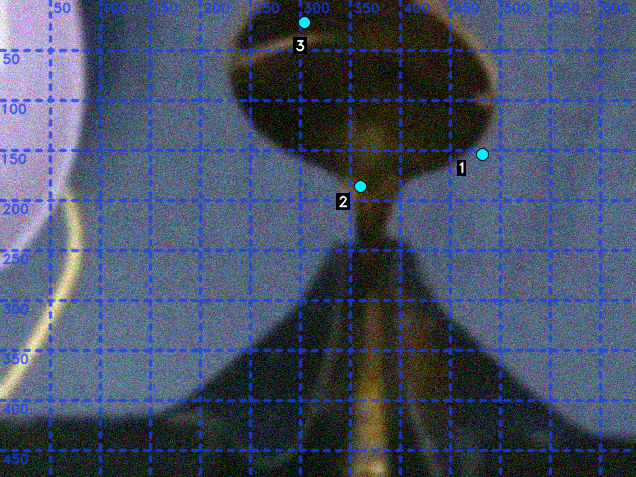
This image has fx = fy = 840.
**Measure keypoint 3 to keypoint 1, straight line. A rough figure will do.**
129 millimeters

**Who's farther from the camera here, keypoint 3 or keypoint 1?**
keypoint 1

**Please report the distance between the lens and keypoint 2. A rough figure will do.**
128 millimeters

